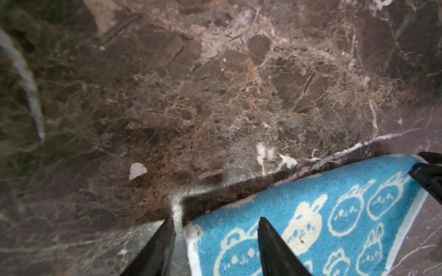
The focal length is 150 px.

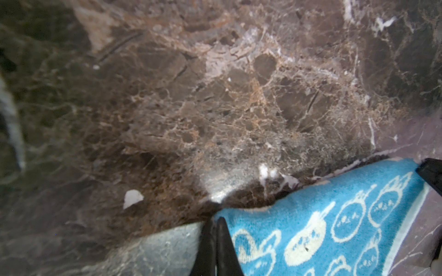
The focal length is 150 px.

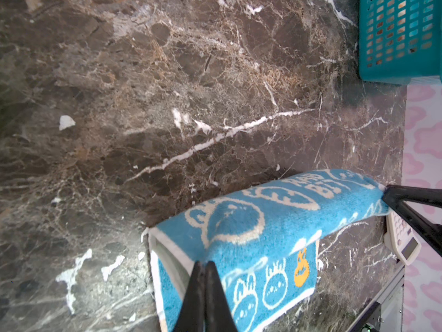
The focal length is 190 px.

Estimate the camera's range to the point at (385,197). 22.3 centimeters from the camera.
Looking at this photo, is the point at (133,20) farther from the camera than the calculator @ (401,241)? No
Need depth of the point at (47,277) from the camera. I'd say 12.0 centimeters.
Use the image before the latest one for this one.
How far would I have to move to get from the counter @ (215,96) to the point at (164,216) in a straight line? Around 7.2 centimeters, point to point.
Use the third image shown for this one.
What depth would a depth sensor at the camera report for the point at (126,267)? Roughly 15.1 centimeters.
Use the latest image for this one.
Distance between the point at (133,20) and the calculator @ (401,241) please Just about 68.8 centimeters.
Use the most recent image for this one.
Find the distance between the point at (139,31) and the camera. It's roughly 14.5 centimeters from the lens.
